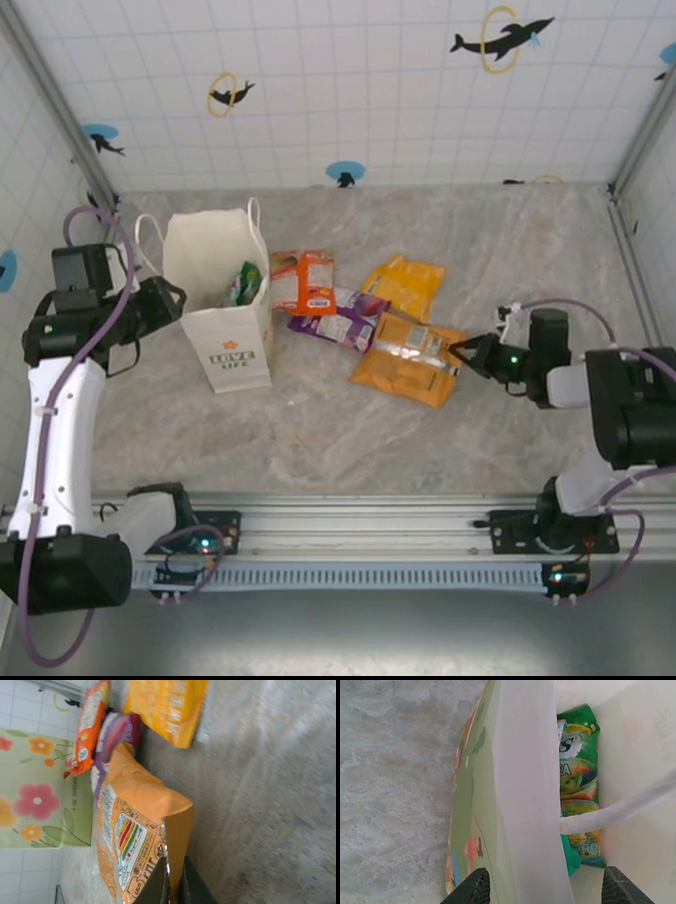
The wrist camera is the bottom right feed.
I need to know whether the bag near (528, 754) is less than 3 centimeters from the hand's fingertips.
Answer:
no
